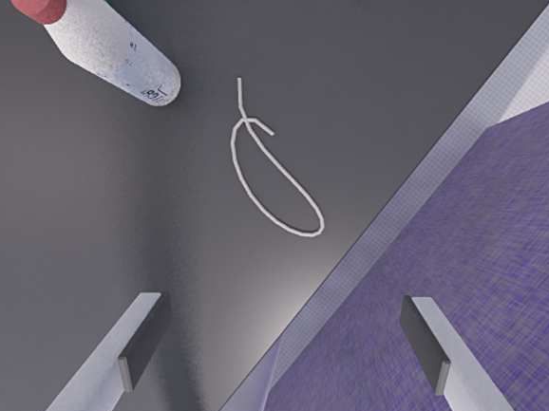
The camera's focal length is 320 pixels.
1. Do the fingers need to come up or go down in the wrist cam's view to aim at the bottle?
up
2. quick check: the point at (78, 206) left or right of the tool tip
left
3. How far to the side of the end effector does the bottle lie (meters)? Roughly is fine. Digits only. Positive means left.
0.15
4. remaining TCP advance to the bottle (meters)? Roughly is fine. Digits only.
0.20
